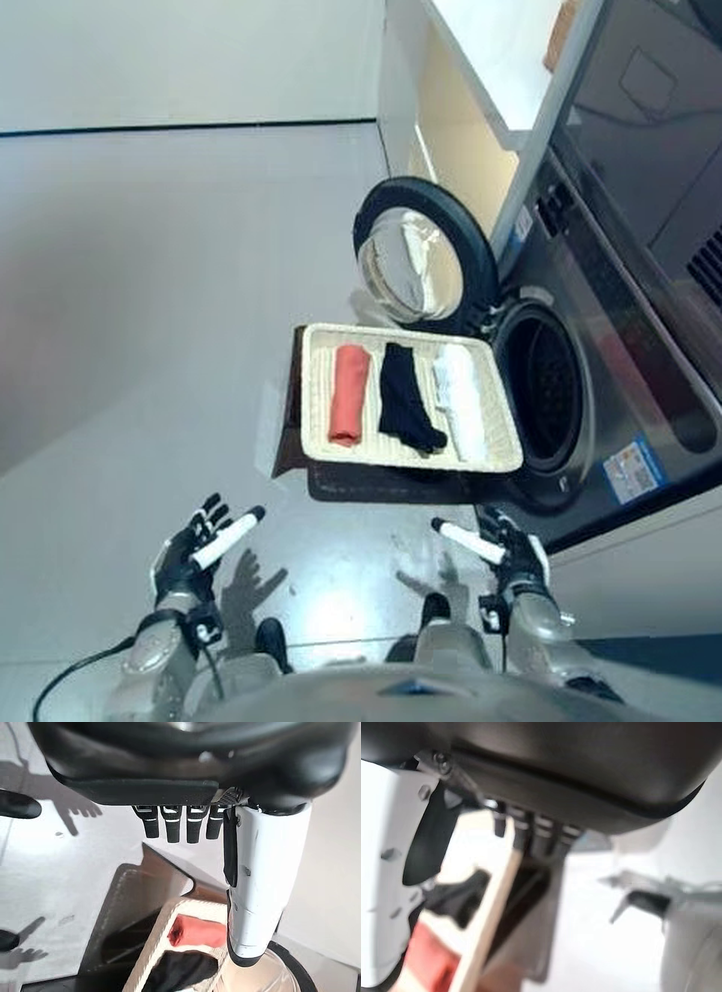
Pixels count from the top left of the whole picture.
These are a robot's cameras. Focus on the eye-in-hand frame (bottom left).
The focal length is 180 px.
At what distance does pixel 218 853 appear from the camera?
3.443 feet

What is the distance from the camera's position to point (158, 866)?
29.21 inches

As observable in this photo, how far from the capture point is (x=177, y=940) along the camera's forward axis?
1.318 feet

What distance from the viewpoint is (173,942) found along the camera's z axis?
0.405 m

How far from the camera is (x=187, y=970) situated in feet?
1.460

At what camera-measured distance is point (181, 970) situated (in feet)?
1.422

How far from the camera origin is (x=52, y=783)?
465mm

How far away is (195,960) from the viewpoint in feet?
1.518
